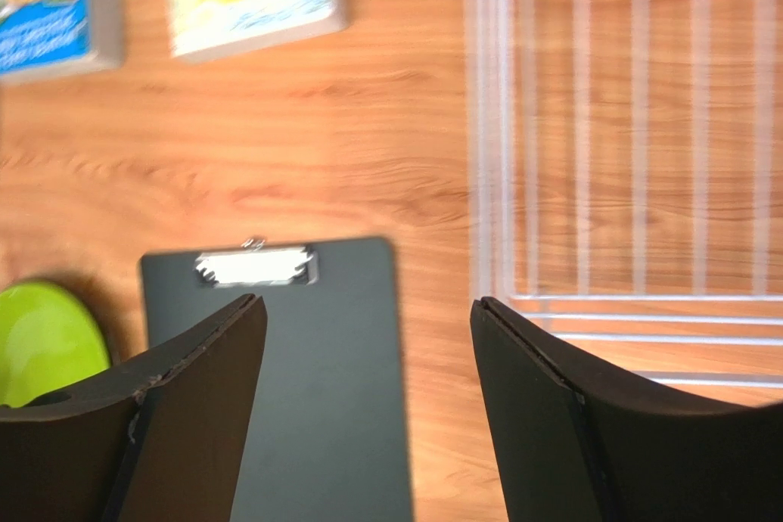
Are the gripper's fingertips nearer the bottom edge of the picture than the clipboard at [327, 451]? No.
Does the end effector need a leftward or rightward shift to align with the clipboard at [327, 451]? Left.
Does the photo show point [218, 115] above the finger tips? Yes.
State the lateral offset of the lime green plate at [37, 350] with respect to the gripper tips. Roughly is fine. Left 29 cm.
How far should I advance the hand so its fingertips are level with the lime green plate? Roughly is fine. Roughly 12 cm.
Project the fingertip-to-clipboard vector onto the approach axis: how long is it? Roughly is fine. Roughly 3 cm.
